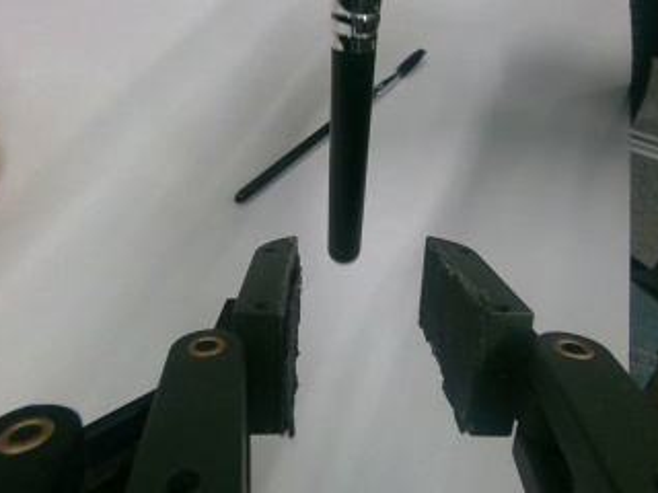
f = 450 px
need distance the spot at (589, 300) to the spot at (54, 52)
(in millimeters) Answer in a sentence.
A string stretched from the spot at (589, 300) to the spot at (54, 52) would measure 341 mm.
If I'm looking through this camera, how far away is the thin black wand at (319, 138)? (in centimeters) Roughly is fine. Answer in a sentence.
The distance between the lens and the thin black wand at (319, 138) is 25 cm.
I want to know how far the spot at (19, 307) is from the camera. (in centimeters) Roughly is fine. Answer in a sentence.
From the viewpoint of this photo, the spot at (19, 307) is 19 cm away.
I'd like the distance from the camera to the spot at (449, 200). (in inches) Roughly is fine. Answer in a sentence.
Measured from the camera, the spot at (449, 200) is 10 in away.
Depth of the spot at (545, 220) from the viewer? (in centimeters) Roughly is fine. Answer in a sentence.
Looking through the camera, the spot at (545, 220) is about 24 cm away.
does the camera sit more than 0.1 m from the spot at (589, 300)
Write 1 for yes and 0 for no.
1
